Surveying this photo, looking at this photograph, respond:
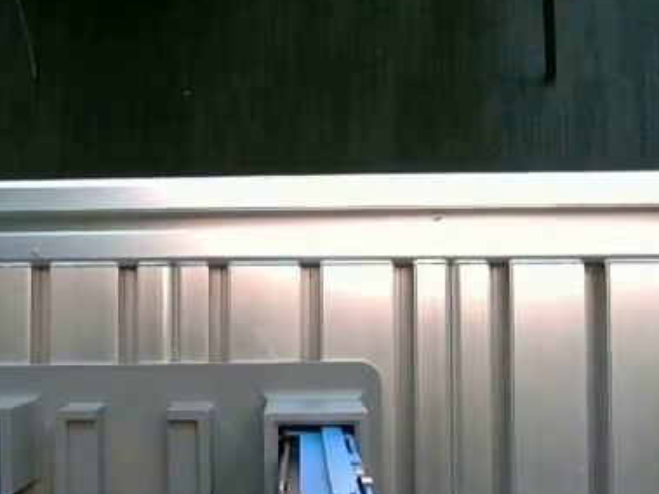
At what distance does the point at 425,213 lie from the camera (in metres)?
0.296

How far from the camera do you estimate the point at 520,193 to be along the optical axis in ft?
0.977

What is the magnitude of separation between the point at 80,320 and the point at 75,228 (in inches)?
1.55

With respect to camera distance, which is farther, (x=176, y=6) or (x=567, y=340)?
(x=176, y=6)

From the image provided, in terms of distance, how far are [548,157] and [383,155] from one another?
25.4 centimetres

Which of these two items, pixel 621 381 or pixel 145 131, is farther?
pixel 145 131

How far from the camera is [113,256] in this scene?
28.4 centimetres

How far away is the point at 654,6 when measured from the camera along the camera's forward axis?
1.133m

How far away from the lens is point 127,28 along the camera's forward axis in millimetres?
1089

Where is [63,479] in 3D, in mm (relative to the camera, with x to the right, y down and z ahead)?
(-108, 94, 265)

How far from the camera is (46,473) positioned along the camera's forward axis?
271 mm

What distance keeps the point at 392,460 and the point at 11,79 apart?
1.023 meters

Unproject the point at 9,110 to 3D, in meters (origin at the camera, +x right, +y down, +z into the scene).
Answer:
(-0.520, -0.223, 1.075)

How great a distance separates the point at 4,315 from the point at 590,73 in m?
1.042

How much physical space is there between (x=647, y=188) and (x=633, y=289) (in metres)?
0.042

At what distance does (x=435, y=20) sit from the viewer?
3.646 ft

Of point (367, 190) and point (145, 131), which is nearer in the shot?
point (367, 190)

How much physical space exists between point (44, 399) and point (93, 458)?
32 mm

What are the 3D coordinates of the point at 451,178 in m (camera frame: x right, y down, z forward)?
(0.050, -0.028, 0.295)

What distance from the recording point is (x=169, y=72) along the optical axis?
1.089 m

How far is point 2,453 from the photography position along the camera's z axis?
25.0 cm
